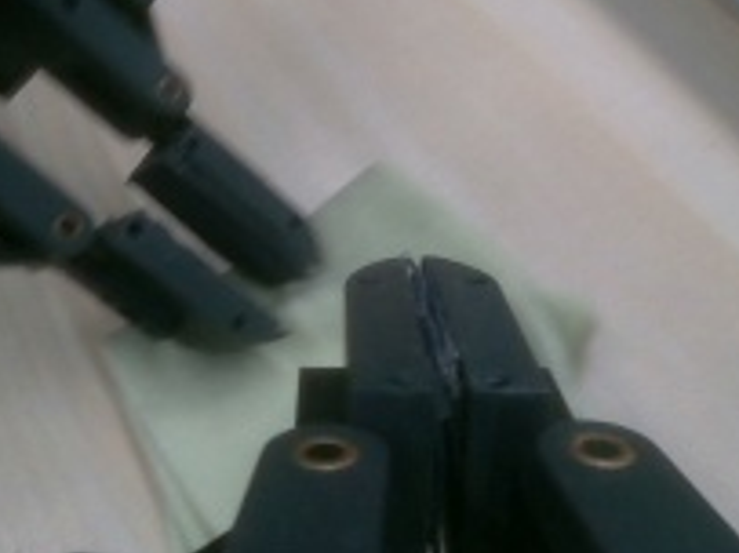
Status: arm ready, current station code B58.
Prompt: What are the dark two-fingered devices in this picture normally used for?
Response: Gripping and picking up objects

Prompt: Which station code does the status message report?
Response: The status message reports station code B58.

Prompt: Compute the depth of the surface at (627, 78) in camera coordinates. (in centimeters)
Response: About 21.8 centimeters

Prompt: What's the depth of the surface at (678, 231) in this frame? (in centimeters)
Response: About 19.2 centimeters

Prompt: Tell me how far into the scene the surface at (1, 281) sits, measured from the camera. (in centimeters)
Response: About 19.4 centimeters

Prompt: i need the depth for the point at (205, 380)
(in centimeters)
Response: About 17.8 centimeters

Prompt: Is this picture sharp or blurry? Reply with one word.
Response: Blurry

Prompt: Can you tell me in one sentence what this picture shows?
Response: Two dark robot grippers are positioned over a pale green, cloth-like square on a light wood-toned surface.

